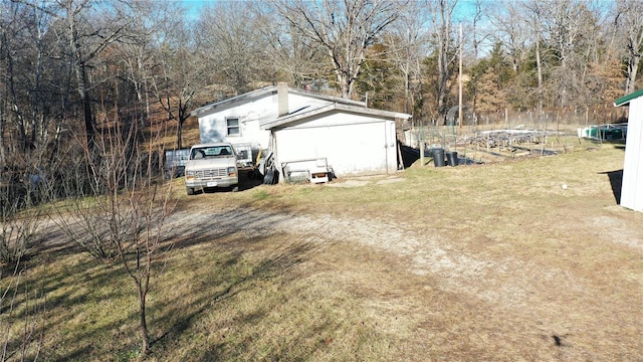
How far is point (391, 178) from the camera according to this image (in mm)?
15273

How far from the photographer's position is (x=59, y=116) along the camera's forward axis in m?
18.2

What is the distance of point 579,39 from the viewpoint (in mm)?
41031

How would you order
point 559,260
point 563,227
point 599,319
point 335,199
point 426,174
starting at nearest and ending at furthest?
point 599,319 → point 559,260 → point 563,227 → point 335,199 → point 426,174

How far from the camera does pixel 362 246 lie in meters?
7.93

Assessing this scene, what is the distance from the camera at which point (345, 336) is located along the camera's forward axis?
4656mm

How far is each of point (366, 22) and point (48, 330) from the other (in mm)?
24775

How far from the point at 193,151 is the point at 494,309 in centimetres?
1220

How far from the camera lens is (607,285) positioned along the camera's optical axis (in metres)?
5.75

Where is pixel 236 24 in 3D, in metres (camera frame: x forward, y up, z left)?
(42.38, 15.83, 8.60)

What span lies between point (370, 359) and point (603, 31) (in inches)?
1935

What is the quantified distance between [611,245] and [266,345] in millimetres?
6253

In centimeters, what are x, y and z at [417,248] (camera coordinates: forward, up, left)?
(761, -123, -175)

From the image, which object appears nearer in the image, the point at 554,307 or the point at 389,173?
the point at 554,307

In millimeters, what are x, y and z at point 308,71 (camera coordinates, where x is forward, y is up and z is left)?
(27453, 7155, 824)

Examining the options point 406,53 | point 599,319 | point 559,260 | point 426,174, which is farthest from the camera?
point 406,53

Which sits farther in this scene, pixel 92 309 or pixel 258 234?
pixel 258 234

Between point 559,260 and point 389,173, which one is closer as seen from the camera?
point 559,260

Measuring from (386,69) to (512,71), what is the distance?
52.9 feet

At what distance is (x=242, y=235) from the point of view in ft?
29.8

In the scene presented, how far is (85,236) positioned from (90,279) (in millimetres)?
2542

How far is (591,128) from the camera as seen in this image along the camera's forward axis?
958 inches

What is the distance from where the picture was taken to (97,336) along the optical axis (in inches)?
192
